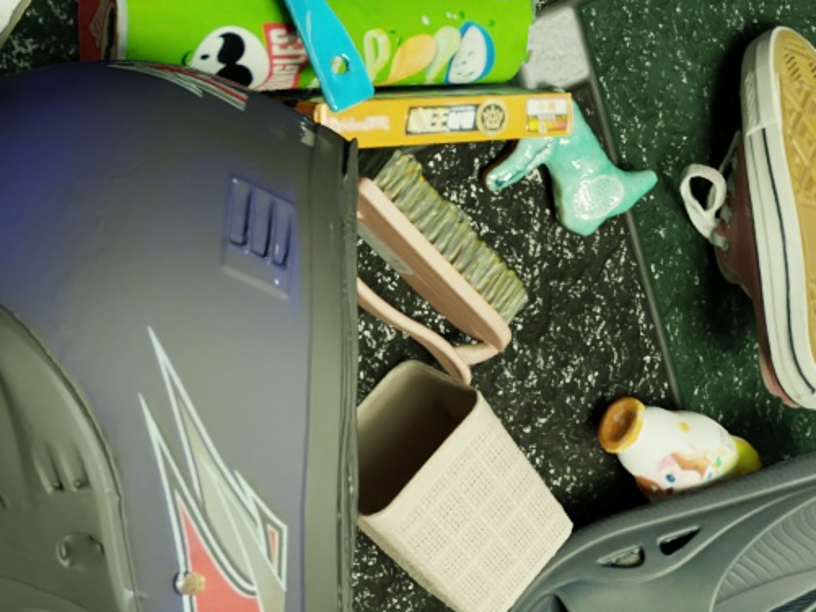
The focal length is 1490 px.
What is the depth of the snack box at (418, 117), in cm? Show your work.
Endpoints: (308, 117), (575, 104)
Actual size ≈ 14.5 cm
Size in pixels = √((575 − 308)² + (117 − 104)²) = 267 px
Distance from the camera = focal length × actual size ÷ size in pixels = 1490 × 14.5 ÷ 267 = 80.9 cm
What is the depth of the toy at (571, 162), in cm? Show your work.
Endpoints: (519, 139), (609, 218)
Actual size ≈ 7.0 cm
Size in pixels = √((609 − 519)² + (218 − 139)²) = 120 px
Distance from the camera = focal length × actual size ÷ size in pixels = 1490 × 7.0 ÷ 120 = 86.9 cm
